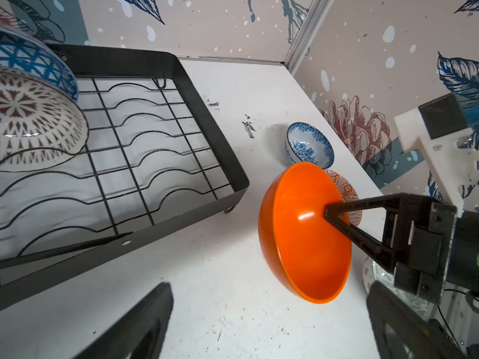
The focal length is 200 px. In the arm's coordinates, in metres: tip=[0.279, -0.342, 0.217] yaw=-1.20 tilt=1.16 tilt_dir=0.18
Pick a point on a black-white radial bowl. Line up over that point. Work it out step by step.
Black-white radial bowl: at (34, 124)
Going straight down, the gripper lands at: (196, 322)
Error right in the image: about -0.238 m
Error up in the image: about 0.184 m
Image right, in the arm's axes = (cos(yaw), sin(yaw)) = (cos(-1.20), sin(-1.20)) = (0.362, -0.932)
Image up, in the arm's axes = (-sin(yaw), cos(yaw)) = (0.932, 0.362)
Move = error right * image right + error up * image up = -0.238 * (0.362, -0.932) + 0.184 * (0.932, 0.362) = (0.085, 0.288) m
Goal = tip + move = (0.279, -0.342) + (0.085, 0.288) = (0.364, -0.054) m
Distance to move = sqrt(0.085^2 + 0.288^2) = 0.300 m
Lined up already (within 0.02 m)? 0.300 >= 0.02, so no
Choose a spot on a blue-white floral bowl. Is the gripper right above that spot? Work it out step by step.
Blue-white floral bowl: at (308, 147)
Going straight down, the gripper lands at: (196, 322)
Error right in the image: about 0.190 m
Error up in the image: about 0.325 m
Image right, in the arm's axes = (cos(yaw), sin(yaw)) = (cos(-1.20), sin(-1.20)) = (0.362, -0.932)
Image up, in the arm's axes = (-sin(yaw), cos(yaw)) = (0.932, 0.362)
Move = error right * image right + error up * image up = 0.190 * (0.362, -0.932) + 0.325 * (0.932, 0.362) = (0.372, -0.059) m
Goal = tip + move = (0.279, -0.342) + (0.372, -0.059) = (0.651, -0.401) m
Distance to move = sqrt(0.372^2 + (-0.059)^2) = 0.377 m
Lined up (within 0.02 m)? 0.377 >= 0.02, so no
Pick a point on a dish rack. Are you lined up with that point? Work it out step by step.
Dish rack: at (154, 173)
Going straight down, the gripper lands at: (196, 322)
Error right in the image: about -0.095 m
Error up in the image: about 0.164 m
Image right, in the arm's axes = (cos(yaw), sin(yaw)) = (cos(-1.20), sin(-1.20)) = (0.362, -0.932)
Image up, in the arm's axes = (-sin(yaw), cos(yaw)) = (0.932, 0.362)
Move = error right * image right + error up * image up = -0.095 * (0.362, -0.932) + 0.164 * (0.932, 0.362) = (0.118, 0.148) m
Goal = tip + move = (0.279, -0.342) + (0.118, 0.148) = (0.397, -0.194) m
Distance to move = sqrt(0.118^2 + 0.148^2) = 0.189 m
Lined up (within 0.02 m)? 0.189 >= 0.02, so no
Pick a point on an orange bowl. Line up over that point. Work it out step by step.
Orange bowl: at (306, 249)
Going straight down, the gripper lands at: (196, 322)
Error right in the image: about 0.082 m
Error up in the image: about 0.054 m
Image right, in the arm's axes = (cos(yaw), sin(yaw)) = (cos(-1.20), sin(-1.20)) = (0.362, -0.932)
Image up, in the arm's axes = (-sin(yaw), cos(yaw)) = (0.932, 0.362)
Move = error right * image right + error up * image up = 0.082 * (0.362, -0.932) + 0.054 * (0.932, 0.362) = (0.080, -0.057) m
Goal = tip + move = (0.279, -0.342) + (0.080, -0.057) = (0.359, -0.399) m
Distance to move = sqrt(0.080^2 + (-0.057)^2) = 0.098 m
Lined up already (within 0.02 m)? 0.098 >= 0.02, so no
